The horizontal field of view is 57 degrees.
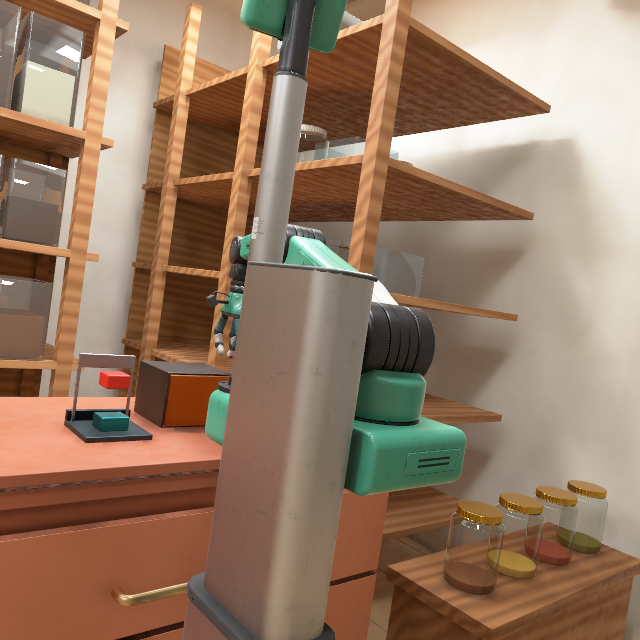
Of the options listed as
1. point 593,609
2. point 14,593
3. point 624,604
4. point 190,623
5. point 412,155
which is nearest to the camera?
point 190,623

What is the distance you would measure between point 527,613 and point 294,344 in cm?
128.7

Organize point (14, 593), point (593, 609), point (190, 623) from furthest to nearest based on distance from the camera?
1. point (593, 609)
2. point (14, 593)
3. point (190, 623)

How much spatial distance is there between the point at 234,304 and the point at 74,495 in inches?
24.01

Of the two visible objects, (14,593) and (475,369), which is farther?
(475,369)

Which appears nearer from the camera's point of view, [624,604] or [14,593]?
[14,593]

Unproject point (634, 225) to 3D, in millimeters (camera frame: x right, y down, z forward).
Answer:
(1246, -374, 2326)

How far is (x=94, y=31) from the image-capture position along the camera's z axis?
2.685m

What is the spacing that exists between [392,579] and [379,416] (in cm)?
111.4

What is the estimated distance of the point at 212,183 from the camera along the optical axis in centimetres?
277.5

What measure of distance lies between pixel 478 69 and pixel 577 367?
125.8 cm

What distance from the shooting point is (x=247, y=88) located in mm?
2479

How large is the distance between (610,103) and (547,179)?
14.96 inches

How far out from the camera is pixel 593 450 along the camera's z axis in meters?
2.372

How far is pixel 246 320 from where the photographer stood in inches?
30.28

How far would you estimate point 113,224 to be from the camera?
11.064ft

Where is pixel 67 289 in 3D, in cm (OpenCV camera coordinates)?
(-111.5, -13.5, 259.2)

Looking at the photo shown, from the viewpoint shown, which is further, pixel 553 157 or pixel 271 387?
pixel 553 157

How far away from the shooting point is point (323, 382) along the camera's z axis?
2.209 feet

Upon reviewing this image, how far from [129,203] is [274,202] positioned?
2.803 m

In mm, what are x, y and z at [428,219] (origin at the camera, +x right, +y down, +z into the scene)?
(538, -498, 2911)

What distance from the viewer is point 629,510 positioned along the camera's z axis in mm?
2250

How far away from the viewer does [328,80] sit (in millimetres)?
2502
